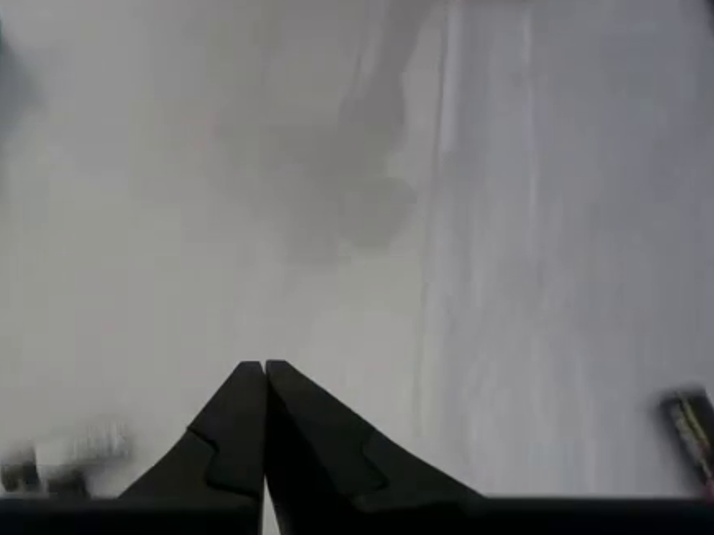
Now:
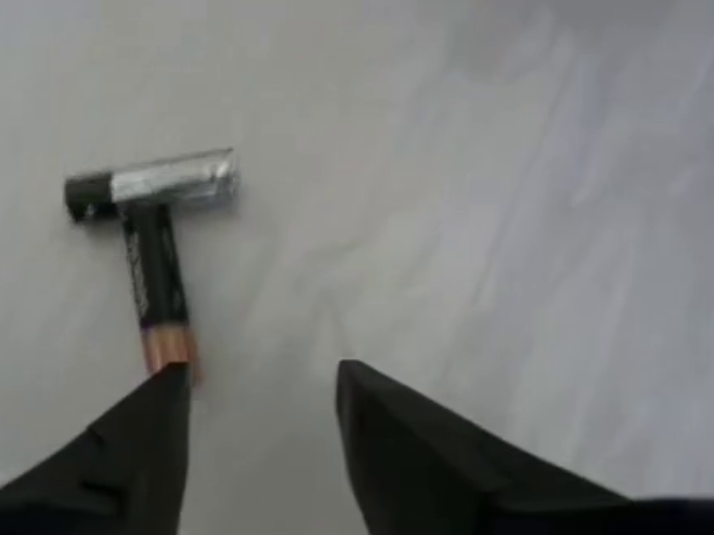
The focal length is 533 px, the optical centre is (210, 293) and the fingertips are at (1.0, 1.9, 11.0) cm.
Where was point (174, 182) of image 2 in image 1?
[82, 452]
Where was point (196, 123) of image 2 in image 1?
[93, 399]
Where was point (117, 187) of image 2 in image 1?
[39, 464]
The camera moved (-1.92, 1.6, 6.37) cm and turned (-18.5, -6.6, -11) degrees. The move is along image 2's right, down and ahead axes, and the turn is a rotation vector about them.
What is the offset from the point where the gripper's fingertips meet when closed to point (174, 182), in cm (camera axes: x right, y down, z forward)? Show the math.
Same point in image 1: (82, 452)
Lens distortion: small
Corrected for the turn = (82, 452) rotated by (18.5, 6.6, 11) degrees = (139, 255)
Parallax in y = 255 - 182 = 73 px
Pixels from centre = 255 - 293 = -38 px
Depth = (focal length × move down - pixels from centre × move ahead) / parallax = (533 × 1.6 - (-38) × 6.37) / 73 = (852.8 - (-242.06)) / 73 = 1094.86 / 73 = 15.0 cm
Right of the camera = (x - centre x) × depth / focal length = (174 - 210) × 15.0 / 533 = -1.0 cm
Down from the camera = (y - centre y) × depth / focal length = (182 - 293) × 15.0 / 533 = -3.1 cm
Offset = (right, down, depth) - fingertips = (-1.0, -3.1, 15.0) - (1.0, 1.9, 11.0) = (-2.0, -5.0, 4.0) cm
If I closed now, would that point be between the fingertips? no
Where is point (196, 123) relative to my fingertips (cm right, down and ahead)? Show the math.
Same point in image 1: (93, 399)
Lens distortion: small
Corrected for the turn = (93, 399) rotated by (18.5, 6.6, 11) degrees = (155, 208)
Parallax in y = 208 - 123 = 85 px
Pixels from centre = 208 - 293 = -85 px
Depth = (focal length × move down - pixels from centre × move ahead) / parallax = (533 × 1.6 - (-85) × 6.37) / 85 = (852.8 - (-541.45)) / 85 = 1394.25 / 85 = 16.4 cm
Right of the camera = (x - centre x) × depth / focal length = (196 - 210) × 16.4 / 533 = -0.4 cm
Down from the camera = (y - centre y) × depth / focal length = (123 - 293) × 16.4 / 533 = -5.2 cm
Offset = (right, down, depth) - fingertips = (-0.4, -5.2, 16.4) - (1.0, 1.9, 11.0) = (-1.4, -7.1, 5.4) cm
If I closed now, would that point be between the fingertips? no
